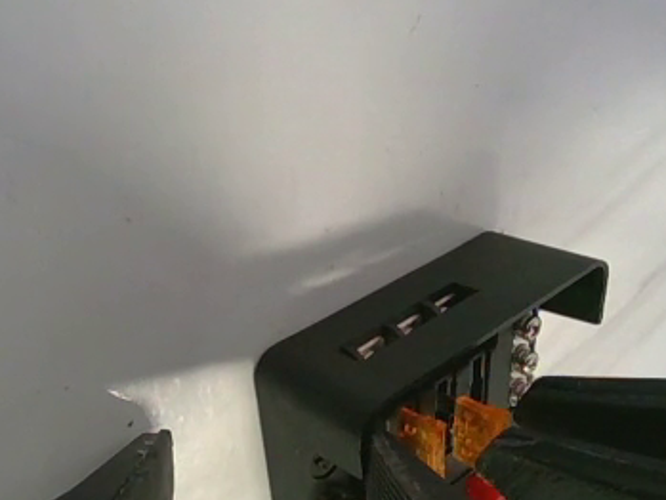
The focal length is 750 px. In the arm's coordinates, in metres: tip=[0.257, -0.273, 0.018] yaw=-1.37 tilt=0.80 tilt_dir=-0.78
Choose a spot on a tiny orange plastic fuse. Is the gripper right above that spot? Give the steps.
Tiny orange plastic fuse: pixel (481, 422)
Going straight down, the gripper lands at: (204, 417)
Gap right in the picture ≈ 0.050 m
Gap up in the picture ≈ -0.005 m
Picture right, in the arm's axes = (cos(yaw), sin(yaw)) = (cos(-1.37), sin(-1.37)) = (0.199, -0.980)
Picture up, in the arm's axes = (-sin(yaw), cos(yaw)) = (0.980, 0.199)
Move = gap right * picture right + gap up * picture up = 0.050 * (0.199, -0.980) + (-0.005) * (0.980, 0.199) = (0.005, -0.050) m
New position = tip + move = (0.257, -0.273) + (0.005, -0.050) = (0.262, -0.323) m
Distance to move = sqrt(0.005^2 + (-0.050)^2) = 0.050 m
Lined up (within 0.02 m)? 0.050 >= 0.02, so no
